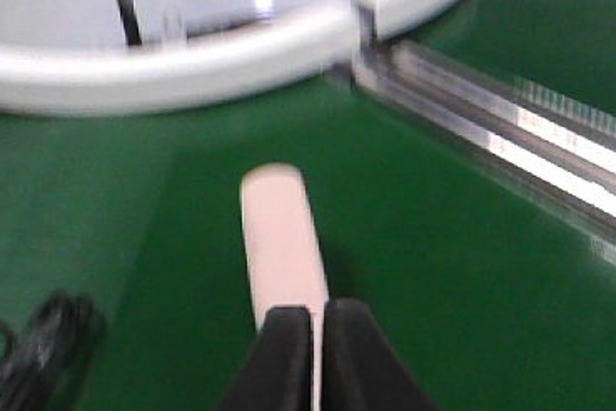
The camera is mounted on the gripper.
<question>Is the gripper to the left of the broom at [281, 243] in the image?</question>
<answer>No.</answer>
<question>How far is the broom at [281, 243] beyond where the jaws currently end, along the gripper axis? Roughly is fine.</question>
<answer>287mm.</answer>
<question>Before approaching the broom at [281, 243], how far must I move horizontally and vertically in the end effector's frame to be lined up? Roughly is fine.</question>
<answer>14mm to the left, 128mm down.</answer>
